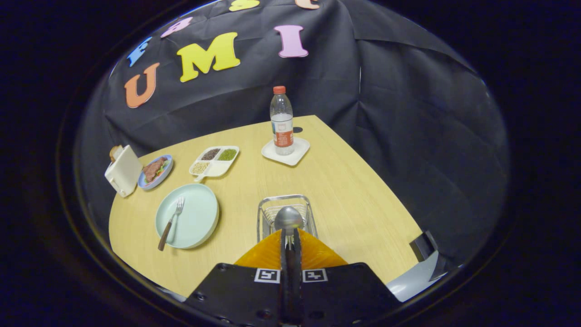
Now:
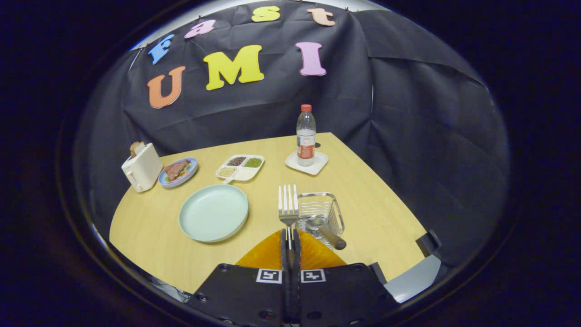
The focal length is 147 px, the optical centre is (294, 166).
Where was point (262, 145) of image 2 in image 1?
[238, 134]
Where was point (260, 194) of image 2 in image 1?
[233, 191]
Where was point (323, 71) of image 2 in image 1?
[304, 53]
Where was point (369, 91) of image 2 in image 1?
[356, 71]
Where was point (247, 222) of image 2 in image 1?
[219, 225]
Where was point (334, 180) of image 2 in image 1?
[316, 170]
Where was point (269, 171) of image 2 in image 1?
[244, 163]
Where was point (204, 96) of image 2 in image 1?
[179, 88]
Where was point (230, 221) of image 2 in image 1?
[203, 224]
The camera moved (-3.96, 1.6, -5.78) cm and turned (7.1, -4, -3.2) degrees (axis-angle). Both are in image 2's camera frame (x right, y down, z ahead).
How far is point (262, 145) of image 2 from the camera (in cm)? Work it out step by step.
In image 1: (238, 134)
Lens distortion: too large to triangulate
Depth ≈ 69.2 cm
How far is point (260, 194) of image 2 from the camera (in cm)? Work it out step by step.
In image 1: (233, 191)
Lens distortion: too large to triangulate
Depth ≈ 39.9 cm
